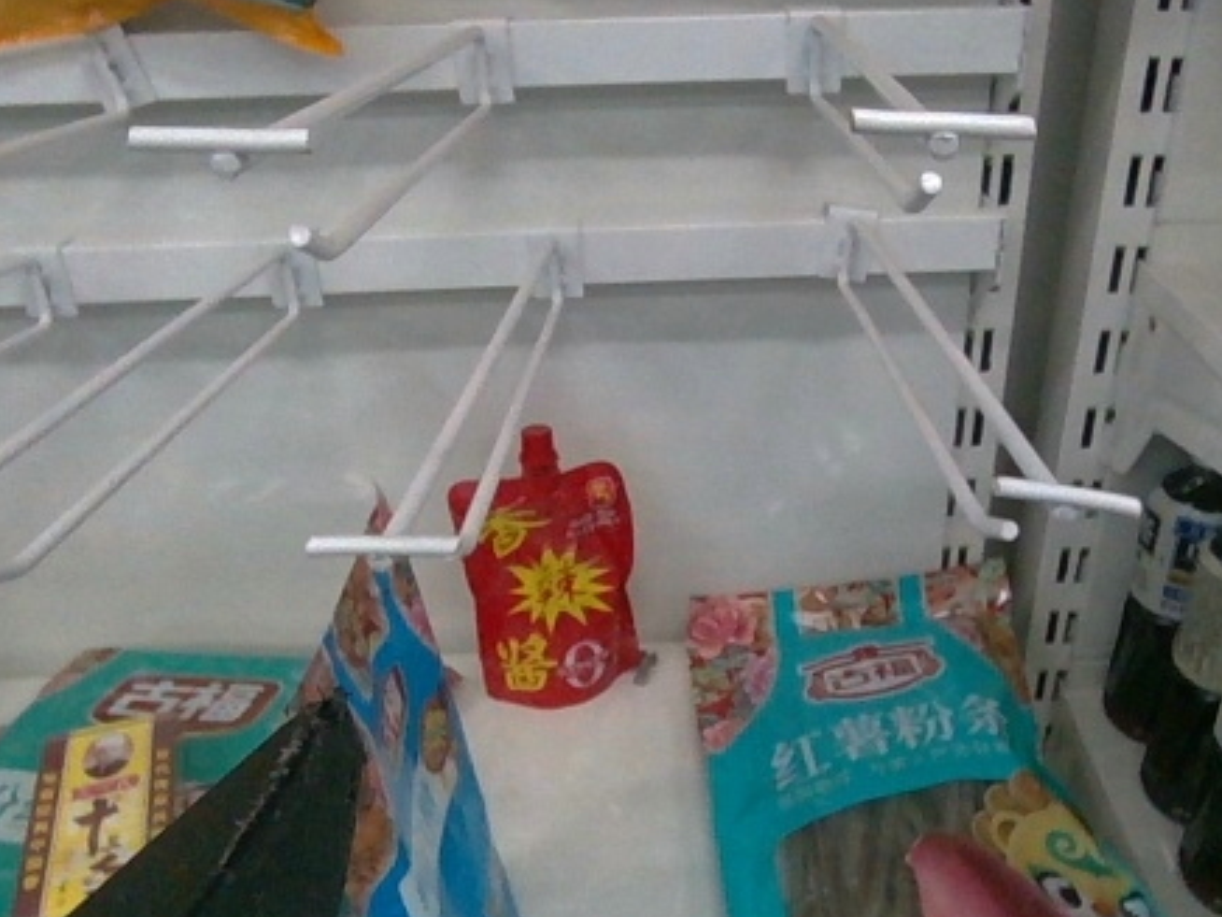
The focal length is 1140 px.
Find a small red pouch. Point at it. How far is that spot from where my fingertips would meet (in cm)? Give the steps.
Where the fingertips would meet: at (811, 749), depth ≈ 10.0 cm
Small red pouch: at (550, 565), depth ≈ 63.3 cm
Forward = object depth - fingertip depth = 63.3 - 10.0 = 53.3 cm
Right of the fingertips ≈ -9.9 cm
Down from the fingertips ≈ 1.7 cm
Distance = sqrt(forward^2 + right^2 + down^2) = sqrt(53.3^2 + (-9.9)^2 + 1.7^2) = 54.2 cm
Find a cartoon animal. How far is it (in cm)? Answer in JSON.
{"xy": [1021, 823], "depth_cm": 52.4}
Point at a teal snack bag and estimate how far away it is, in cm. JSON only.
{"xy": [124, 738], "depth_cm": 53.3}
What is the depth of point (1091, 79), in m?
0.593
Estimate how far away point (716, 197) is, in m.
0.577
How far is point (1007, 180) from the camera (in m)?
0.603
